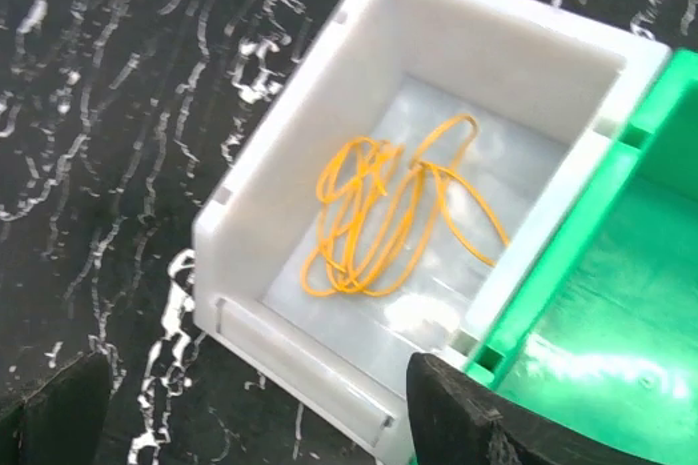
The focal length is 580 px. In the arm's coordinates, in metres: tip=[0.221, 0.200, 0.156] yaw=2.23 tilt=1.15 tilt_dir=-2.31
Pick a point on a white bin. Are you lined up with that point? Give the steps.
White bin: pixel (434, 48)
Going straight down, the gripper lands at: (345, 394)
Gap right in the picture ≈ 0.047 m
Gap up in the picture ≈ 0.155 m
Picture right, in the arm's axes = (cos(yaw), sin(yaw)) = (cos(2.23), sin(2.23)) = (-0.612, 0.790)
Picture up, in the arm's axes = (-sin(yaw), cos(yaw)) = (-0.790, -0.612)
Move = gap right * picture right + gap up * picture up = 0.047 * (-0.612, 0.790) + 0.155 * (-0.790, -0.612) = (-0.151, -0.058) m
Target = tip + move = (0.221, 0.200) + (-0.151, -0.058) = (0.070, 0.142) m
Distance to move = sqrt((-0.151)^2 + (-0.058)^2) = 0.162 m
Lined up (within 0.02 m)? 0.162 >= 0.02, so no
